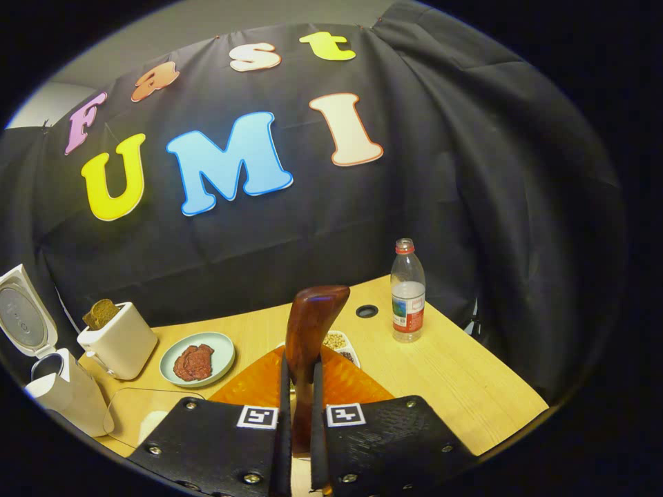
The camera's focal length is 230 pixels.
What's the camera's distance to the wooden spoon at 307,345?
Roughly 101 mm.
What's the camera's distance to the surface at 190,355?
Roughly 370 mm.
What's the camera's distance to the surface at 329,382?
Roughly 91 mm.
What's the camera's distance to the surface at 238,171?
Roughly 544 mm.
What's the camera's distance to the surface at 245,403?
Roughly 67 mm.
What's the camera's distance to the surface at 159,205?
Roughly 507 mm.
